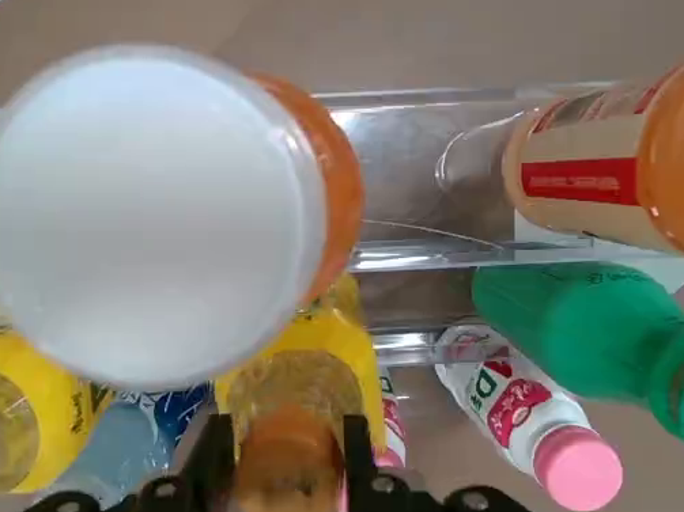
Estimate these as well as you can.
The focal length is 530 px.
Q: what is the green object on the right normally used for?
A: it's a bottle, normally used for holding a drink.
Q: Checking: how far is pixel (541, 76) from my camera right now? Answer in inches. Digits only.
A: 17.1
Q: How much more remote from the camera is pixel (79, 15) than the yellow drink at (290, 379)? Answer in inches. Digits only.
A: 9.4
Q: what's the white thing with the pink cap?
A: it's a bottle with a white and pink label.
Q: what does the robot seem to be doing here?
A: handling drink bottles on a shelf
